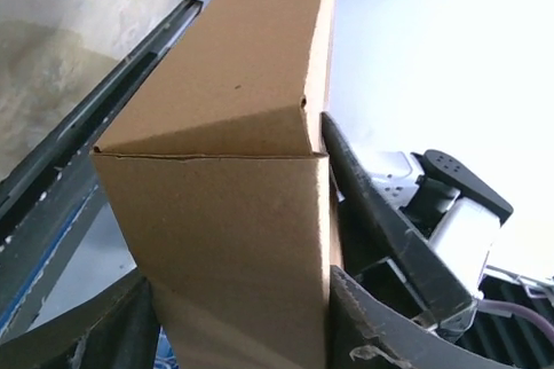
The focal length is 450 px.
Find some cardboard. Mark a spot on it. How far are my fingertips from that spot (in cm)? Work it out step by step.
Where the fingertips would meet: pixel (241, 268), depth ≈ 14.8 cm
Cardboard: pixel (211, 163), depth ≈ 9.9 cm
Ahead = object depth − fingertip depth = 9.9 − 14.8 = -4.9 cm
Right of the fingertips ≈ -0.4 cm
Down from the fingertips ≈ -3.1 cm
Straight-line distance = √(ahead² + right² + down²) = √((-4.9)² + (-0.4)² + (-3.1)²) = 5.8 cm
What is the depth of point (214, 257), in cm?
11.5
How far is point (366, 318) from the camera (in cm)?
9.4
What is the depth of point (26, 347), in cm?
7.8
